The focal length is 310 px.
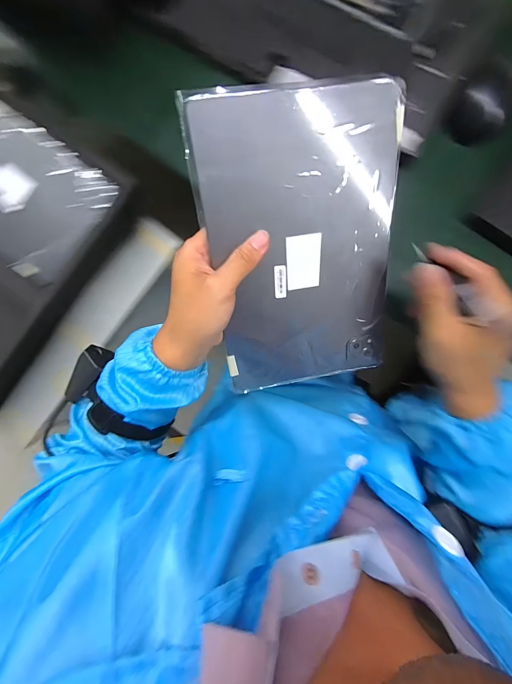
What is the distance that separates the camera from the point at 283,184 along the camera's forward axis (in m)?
0.264

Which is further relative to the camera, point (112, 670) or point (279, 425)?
point (279, 425)

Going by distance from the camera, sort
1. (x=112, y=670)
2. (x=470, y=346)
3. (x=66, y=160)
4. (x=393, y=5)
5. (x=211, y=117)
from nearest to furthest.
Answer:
(x=112, y=670)
(x=211, y=117)
(x=470, y=346)
(x=393, y=5)
(x=66, y=160)

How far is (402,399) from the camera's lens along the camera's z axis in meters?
0.549

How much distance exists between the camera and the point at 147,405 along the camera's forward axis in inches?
11.33

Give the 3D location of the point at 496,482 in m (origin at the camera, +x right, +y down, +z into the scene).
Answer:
(0.247, 0.143, 0.313)

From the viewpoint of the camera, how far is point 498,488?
1.040 feet

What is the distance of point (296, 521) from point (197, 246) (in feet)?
0.768

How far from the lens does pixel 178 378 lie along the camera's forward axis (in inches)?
11.72

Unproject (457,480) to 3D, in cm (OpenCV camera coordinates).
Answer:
(22.5, 15.5, 34.1)

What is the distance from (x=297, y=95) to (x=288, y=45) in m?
0.201

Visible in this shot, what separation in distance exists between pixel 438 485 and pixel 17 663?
15.29 inches

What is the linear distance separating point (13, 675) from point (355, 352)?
12.88 inches

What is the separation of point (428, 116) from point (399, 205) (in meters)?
0.101

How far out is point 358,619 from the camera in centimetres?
18.5

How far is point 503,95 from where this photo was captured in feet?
1.108

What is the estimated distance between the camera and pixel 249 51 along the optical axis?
1.184 feet

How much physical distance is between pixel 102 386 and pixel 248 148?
0.827 feet

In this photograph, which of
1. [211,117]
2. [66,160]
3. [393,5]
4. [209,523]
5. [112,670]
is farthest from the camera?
[66,160]

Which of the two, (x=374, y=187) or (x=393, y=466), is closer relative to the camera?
(x=374, y=187)

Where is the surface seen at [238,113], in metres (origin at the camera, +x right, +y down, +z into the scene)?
(-0.013, -0.172, 0.231)

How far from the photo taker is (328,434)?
359mm

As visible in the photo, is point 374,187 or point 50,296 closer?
point 374,187
